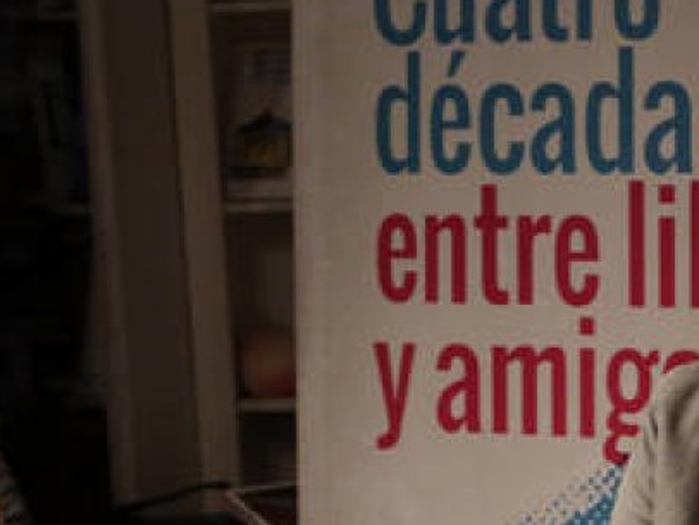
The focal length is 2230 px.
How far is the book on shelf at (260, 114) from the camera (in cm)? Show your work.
Endpoints: (256, 40), (256, 184)
Real size ≈ 23.4 cm
Size in pixels = 184 − 40 = 144 px
Distance = focal length × real size ÷ size in pixels = 2230 × 23.4 ÷ 144 = 362.4 cm
